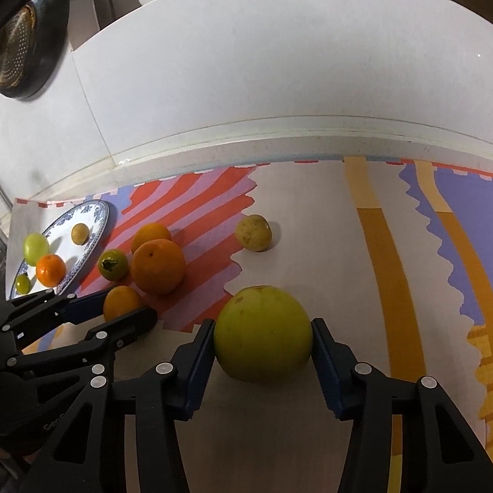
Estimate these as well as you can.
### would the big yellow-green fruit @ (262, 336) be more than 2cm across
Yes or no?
Yes.

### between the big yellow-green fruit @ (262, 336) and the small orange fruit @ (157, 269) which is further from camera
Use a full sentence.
Checking the big yellow-green fruit @ (262, 336) against the small orange fruit @ (157, 269), the farther from the camera turns out to be the small orange fruit.

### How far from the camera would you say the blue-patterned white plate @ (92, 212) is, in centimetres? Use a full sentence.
Relative to the camera, the blue-patterned white plate @ (92, 212) sits at a depth of 27.2cm.

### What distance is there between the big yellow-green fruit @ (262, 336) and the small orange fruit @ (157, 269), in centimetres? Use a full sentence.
The big yellow-green fruit @ (262, 336) and the small orange fruit @ (157, 269) sit about 9.5cm from each other.

